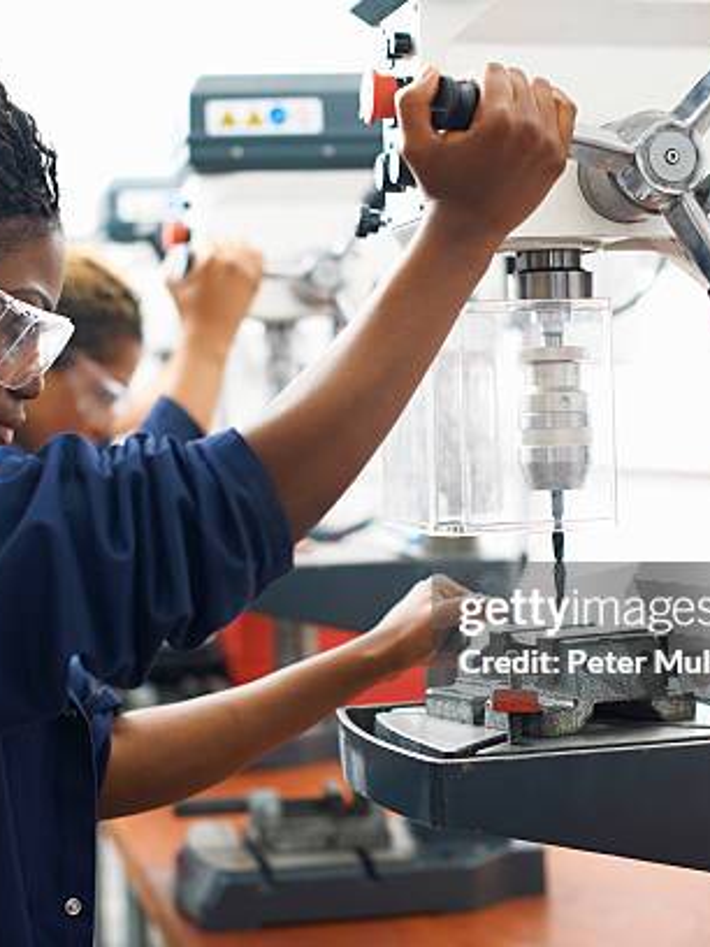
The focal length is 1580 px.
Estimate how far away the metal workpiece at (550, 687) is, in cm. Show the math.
Opposite edges: (424, 699), (695, 699)
Actual span: about 16.7 cm
Apparent span = 695 - 424 = 271 px
Depth = focal length * actual span / apparent span = 1580 * 16.7 / 271 = 97.4 cm
